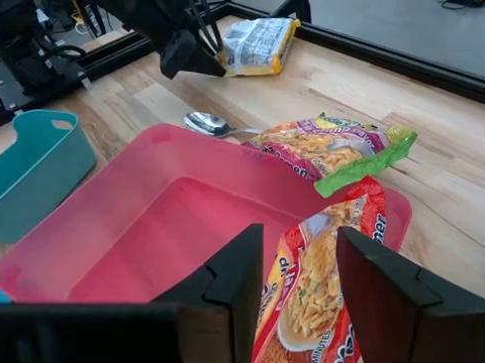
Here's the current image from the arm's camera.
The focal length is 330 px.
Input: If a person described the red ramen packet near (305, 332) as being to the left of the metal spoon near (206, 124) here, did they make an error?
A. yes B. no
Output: A
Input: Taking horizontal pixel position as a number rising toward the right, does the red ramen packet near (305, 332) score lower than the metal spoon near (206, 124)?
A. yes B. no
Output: B
